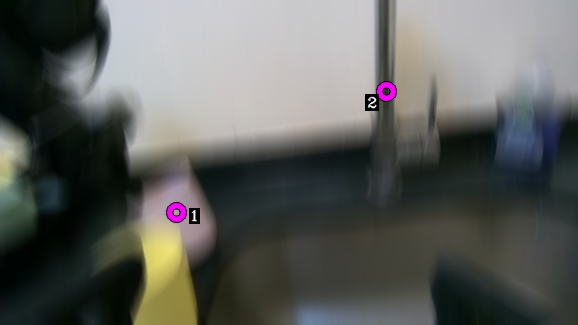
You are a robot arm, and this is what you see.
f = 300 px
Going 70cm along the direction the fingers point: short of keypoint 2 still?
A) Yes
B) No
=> B)
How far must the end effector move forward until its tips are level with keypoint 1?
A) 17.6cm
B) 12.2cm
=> A)
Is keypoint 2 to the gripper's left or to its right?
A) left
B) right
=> B)
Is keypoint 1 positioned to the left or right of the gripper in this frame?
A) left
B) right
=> A)
